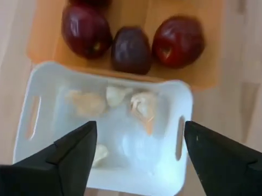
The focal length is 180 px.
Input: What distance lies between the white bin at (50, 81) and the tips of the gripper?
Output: about 0.170m
